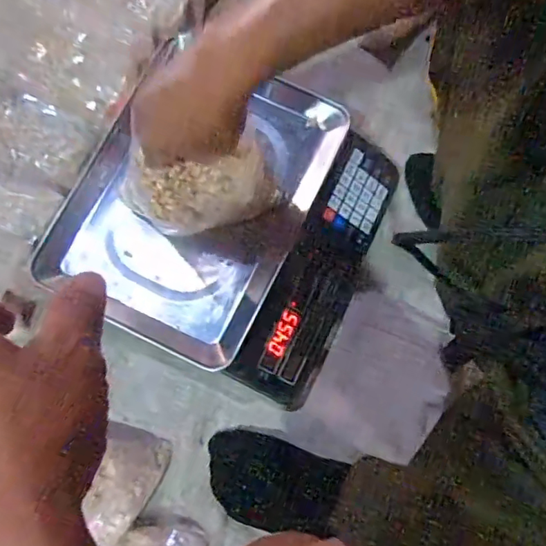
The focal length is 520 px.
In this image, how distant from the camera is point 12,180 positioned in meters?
0.617

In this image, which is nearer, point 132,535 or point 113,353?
point 132,535

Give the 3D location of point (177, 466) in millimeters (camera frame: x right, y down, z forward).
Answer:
(-113, 229, 619)

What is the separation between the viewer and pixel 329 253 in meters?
0.634

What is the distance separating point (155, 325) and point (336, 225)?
24.5 centimetres

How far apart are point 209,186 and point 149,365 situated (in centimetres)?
26.6

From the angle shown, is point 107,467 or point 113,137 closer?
point 107,467

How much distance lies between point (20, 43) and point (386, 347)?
1.958 feet

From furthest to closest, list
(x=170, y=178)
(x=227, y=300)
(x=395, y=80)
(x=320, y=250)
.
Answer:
(x=395, y=80) → (x=320, y=250) → (x=227, y=300) → (x=170, y=178)

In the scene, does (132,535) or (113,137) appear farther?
(113,137)

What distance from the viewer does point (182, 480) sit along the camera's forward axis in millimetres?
617

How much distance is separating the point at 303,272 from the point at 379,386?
6.70 inches

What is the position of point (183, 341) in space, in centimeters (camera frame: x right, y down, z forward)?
(-9.2, 7.1, 53.7)

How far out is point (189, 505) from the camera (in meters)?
0.612

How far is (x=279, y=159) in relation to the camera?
0.605 metres

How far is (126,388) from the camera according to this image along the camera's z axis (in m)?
0.647

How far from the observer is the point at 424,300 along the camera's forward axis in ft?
2.161

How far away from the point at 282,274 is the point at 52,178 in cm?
30.3

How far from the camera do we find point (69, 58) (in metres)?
0.636

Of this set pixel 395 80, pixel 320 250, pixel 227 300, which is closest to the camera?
pixel 227 300

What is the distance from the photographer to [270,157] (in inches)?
23.75

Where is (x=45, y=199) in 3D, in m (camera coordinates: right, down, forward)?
(-0.267, -0.086, 0.613)

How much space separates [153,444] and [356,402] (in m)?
0.249
